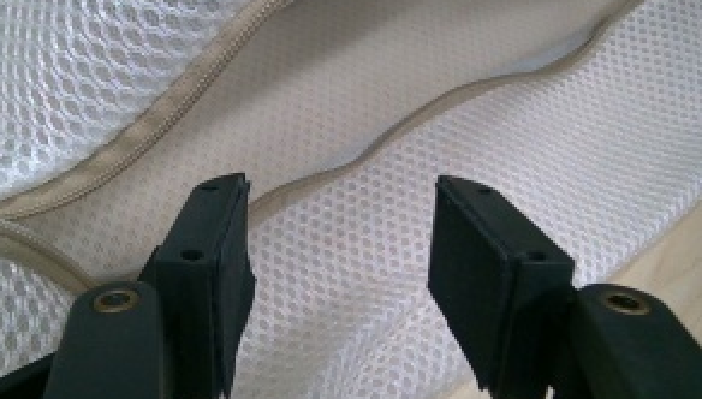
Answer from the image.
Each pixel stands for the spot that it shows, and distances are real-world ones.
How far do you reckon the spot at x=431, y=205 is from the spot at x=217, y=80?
3.4 inches

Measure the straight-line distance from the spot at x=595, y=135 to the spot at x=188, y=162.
5.8 inches

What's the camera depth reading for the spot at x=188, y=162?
6.5 inches

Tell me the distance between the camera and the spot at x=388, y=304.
6.2 inches

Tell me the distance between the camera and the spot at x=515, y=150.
7.5 inches

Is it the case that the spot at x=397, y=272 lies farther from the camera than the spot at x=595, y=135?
no

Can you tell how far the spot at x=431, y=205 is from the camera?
6.9 inches

